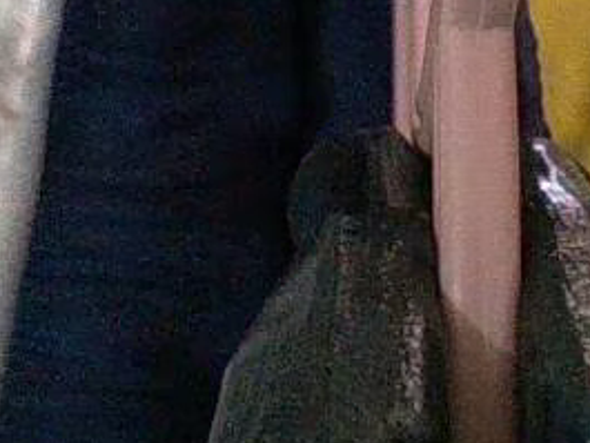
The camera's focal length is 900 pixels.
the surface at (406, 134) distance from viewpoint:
8 centimeters.
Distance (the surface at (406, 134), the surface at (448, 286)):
2 centimeters.
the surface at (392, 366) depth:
6 centimeters.
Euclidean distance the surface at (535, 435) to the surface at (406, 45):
4 centimeters.
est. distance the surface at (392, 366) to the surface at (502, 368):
1 centimeter.
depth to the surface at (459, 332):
7 centimeters.
